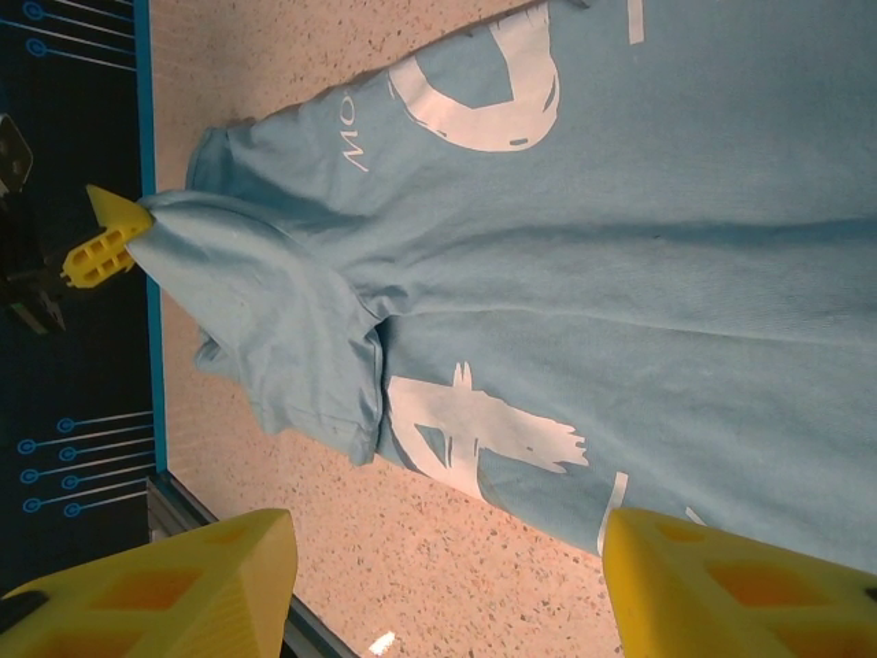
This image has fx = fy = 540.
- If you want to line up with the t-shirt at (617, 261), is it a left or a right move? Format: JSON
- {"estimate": "right"}
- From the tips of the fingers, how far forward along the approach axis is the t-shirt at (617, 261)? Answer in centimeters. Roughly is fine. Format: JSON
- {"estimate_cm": 12}
